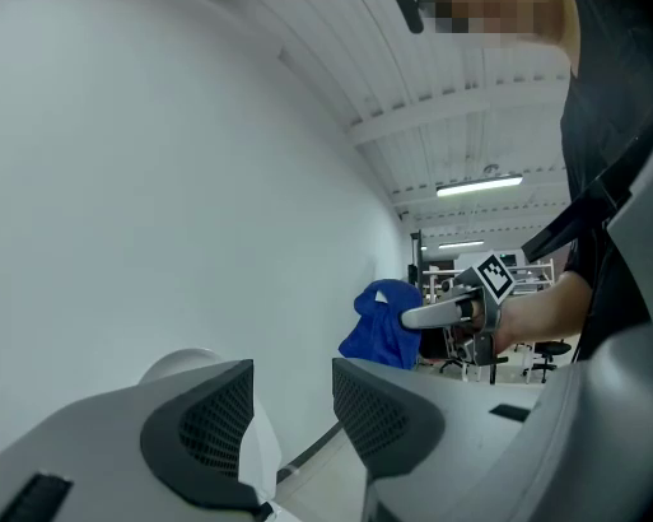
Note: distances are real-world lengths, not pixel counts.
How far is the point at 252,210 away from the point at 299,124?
27.18 inches

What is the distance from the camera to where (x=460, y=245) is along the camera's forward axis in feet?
13.340

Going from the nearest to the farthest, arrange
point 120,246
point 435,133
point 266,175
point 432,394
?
point 432,394 < point 120,246 < point 266,175 < point 435,133

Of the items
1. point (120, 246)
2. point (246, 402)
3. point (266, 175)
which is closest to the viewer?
point (246, 402)

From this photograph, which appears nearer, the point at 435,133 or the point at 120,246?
the point at 120,246

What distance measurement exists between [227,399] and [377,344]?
0.190 m

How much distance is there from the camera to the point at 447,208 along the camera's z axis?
10.458ft

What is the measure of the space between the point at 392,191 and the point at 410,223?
1.100m

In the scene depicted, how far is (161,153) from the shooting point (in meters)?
0.334

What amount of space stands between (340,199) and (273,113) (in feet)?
2.157

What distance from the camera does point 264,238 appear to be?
0.654 metres

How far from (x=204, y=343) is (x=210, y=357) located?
43 millimetres

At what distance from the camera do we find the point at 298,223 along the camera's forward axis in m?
0.839

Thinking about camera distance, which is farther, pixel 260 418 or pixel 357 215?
pixel 357 215

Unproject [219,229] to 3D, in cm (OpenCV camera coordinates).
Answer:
(-30.4, -9.2, 49.5)

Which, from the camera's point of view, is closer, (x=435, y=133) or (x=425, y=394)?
(x=425, y=394)

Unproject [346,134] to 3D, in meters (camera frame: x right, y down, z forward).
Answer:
(0.216, -1.174, 1.620)

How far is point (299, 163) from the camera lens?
89.8cm

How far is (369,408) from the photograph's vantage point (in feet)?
0.260

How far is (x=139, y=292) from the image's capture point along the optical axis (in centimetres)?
29.4

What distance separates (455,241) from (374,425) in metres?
5.051

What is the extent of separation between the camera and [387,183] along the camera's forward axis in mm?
2513

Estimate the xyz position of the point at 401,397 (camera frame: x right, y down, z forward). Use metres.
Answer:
(0.032, 0.054, 0.066)
